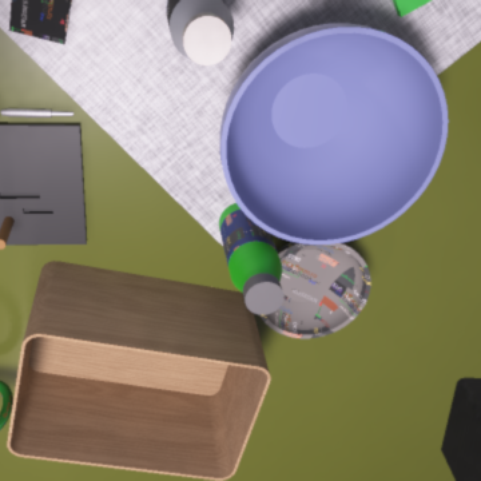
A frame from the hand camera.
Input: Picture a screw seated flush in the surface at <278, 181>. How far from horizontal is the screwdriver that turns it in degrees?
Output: 44°.
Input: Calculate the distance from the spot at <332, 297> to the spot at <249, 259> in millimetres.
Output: 171 millimeters.
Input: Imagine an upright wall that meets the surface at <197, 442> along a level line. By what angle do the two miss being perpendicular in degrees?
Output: 90°.
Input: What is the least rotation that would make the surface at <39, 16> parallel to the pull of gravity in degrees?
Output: 68°.
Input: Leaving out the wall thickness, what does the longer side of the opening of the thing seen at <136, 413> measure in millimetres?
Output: 204 millimeters.
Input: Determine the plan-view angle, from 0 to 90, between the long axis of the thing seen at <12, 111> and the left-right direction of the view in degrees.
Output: 5°.
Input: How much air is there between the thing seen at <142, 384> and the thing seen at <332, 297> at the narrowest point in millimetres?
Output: 5 millimeters.
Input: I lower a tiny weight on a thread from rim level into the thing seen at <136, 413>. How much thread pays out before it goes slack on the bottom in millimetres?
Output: 113 millimeters.
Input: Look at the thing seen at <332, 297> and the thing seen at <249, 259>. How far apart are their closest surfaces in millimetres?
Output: 14 millimeters.
